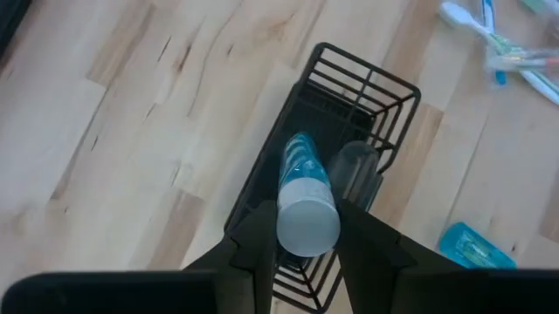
Between the toothpaste tube seen at x=305, y=196 and the spot at x=230, y=164, the one more in the foreground is the toothpaste tube seen at x=305, y=196.
Between the spot at x=385, y=281 and the spot at x=438, y=78, the one more in the foreground is the spot at x=385, y=281.
Between the spot at x=235, y=70 and the toothpaste tube seen at x=305, y=196, the distance is 208 mm.
